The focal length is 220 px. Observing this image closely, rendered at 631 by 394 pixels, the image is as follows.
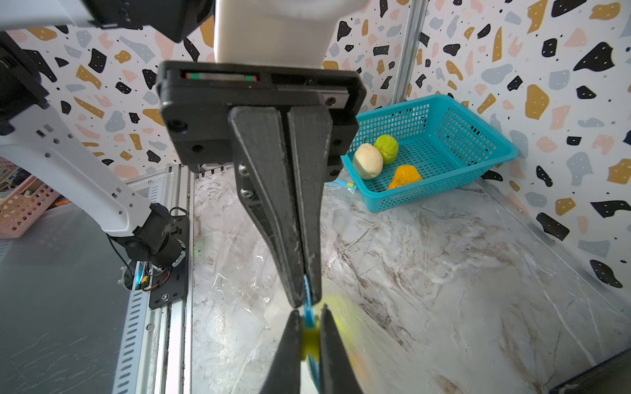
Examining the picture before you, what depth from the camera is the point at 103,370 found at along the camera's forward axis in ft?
1.25

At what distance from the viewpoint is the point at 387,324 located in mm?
384

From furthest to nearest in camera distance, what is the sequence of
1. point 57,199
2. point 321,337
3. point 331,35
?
1. point 57,199
2. point 331,35
3. point 321,337

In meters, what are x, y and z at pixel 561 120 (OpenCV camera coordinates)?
(0.455, -0.127, 0.400)

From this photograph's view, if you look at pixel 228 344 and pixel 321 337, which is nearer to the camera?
pixel 321 337

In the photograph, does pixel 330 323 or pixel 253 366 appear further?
pixel 253 366

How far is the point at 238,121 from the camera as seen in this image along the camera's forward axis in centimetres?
8.9

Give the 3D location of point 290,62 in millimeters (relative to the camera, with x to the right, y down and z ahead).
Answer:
(-11, -64, 115)

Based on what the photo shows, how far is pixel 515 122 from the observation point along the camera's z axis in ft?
1.54

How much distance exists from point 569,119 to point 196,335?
0.76 meters

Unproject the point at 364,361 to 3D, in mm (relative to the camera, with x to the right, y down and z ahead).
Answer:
(86, 249, 355)

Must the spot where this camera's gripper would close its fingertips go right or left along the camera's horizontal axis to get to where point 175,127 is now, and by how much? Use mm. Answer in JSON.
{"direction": "left", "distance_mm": 60}

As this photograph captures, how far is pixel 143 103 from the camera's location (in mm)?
559

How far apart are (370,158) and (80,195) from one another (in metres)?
0.53

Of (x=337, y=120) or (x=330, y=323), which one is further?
(x=337, y=120)

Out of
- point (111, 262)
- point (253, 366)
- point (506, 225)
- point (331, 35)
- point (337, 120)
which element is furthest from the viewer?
point (111, 262)

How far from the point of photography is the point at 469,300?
1.294 ft

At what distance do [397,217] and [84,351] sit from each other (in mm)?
658

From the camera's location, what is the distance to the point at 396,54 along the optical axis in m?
0.68

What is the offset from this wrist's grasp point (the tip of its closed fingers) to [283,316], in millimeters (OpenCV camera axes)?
(-52, 157, 311)

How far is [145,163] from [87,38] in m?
0.30

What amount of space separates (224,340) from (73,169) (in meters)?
0.33

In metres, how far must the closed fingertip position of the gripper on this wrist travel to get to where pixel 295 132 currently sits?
0.08

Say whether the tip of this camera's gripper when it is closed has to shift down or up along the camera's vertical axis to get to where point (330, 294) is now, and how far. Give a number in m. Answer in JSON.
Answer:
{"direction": "down", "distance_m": 0.126}

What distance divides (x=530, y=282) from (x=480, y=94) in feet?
1.28

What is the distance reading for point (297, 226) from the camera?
94mm

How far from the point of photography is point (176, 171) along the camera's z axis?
0.68 meters
